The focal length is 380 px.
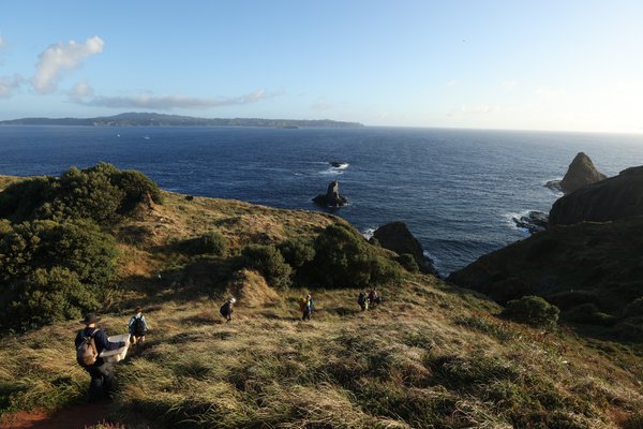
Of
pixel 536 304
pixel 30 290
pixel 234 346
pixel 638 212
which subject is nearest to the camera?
pixel 234 346

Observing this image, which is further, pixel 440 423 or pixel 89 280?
pixel 89 280

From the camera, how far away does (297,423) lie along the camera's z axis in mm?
6773

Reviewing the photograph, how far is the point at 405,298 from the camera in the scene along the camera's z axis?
26.3 m

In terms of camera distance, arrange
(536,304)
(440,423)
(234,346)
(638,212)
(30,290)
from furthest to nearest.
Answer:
(638,212) > (536,304) > (30,290) > (234,346) > (440,423)

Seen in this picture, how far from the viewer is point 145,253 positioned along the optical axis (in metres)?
25.5

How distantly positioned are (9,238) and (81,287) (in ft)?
19.5

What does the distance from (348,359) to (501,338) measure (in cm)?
1120

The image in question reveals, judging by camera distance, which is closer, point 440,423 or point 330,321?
point 440,423

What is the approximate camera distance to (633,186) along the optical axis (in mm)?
67000

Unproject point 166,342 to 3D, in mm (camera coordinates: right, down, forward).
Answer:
(-5116, 4231, 12391)

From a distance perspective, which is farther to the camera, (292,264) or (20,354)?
(292,264)

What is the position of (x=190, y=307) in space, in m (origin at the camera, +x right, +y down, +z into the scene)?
(-6.85, 4.83, 19.56)

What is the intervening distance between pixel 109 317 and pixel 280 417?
1320 cm

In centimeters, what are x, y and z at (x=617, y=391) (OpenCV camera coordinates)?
(741, 444, 938)

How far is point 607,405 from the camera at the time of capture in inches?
332

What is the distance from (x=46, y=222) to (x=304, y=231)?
76.2ft

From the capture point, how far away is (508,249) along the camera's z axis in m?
51.5

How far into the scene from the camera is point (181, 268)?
2419 cm

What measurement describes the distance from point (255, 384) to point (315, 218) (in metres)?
40.8

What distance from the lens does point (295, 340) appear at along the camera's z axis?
12383 millimetres

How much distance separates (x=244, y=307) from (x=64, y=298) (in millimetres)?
8487

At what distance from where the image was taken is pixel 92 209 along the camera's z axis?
28922mm
